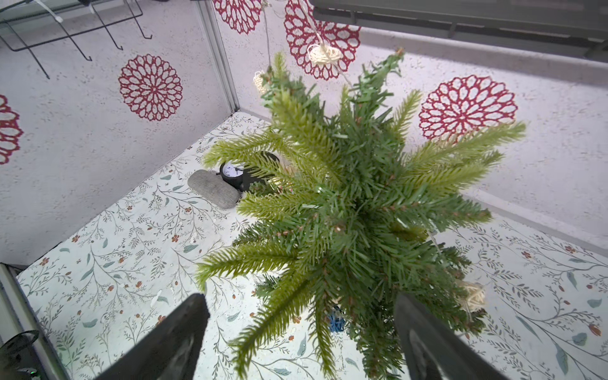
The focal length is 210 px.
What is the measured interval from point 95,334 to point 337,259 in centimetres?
51.1

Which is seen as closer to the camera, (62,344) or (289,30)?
(62,344)

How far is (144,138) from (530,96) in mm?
940

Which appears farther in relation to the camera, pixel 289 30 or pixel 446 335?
pixel 289 30

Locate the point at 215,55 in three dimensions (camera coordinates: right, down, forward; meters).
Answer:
(-0.299, -0.422, 0.733)

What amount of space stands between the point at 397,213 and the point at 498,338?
383mm

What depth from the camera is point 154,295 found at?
432 millimetres

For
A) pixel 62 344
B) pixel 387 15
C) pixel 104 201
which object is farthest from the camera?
pixel 104 201

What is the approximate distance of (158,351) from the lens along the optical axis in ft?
0.214

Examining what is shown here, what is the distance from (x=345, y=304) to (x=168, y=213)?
1.784 feet

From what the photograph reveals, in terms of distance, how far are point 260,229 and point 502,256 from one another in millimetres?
531

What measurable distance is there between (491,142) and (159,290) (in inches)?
22.43

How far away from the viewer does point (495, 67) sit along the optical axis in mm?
389

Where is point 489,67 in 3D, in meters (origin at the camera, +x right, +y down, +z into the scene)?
(0.350, -0.206, 0.394)

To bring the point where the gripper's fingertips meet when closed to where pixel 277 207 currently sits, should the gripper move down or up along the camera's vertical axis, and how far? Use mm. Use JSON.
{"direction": "up", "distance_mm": 33}

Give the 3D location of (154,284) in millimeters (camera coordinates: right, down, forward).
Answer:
(-309, 192, 445)

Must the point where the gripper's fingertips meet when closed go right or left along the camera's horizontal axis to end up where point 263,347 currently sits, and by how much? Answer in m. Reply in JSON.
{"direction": "left", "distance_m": 0.066}

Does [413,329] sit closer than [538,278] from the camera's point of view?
Yes

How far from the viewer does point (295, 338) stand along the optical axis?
376mm

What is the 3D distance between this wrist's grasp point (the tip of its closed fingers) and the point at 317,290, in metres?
0.083

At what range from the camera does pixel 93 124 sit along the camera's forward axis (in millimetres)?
542

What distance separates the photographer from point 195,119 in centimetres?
77.0

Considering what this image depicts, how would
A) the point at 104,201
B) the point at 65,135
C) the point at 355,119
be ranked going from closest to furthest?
the point at 355,119
the point at 65,135
the point at 104,201

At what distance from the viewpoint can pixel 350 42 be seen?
0.497m

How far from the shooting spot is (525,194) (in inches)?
19.39

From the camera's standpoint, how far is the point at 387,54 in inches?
18.58

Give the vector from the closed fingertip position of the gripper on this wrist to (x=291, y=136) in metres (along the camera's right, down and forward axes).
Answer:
(-0.006, -0.078, 0.027)
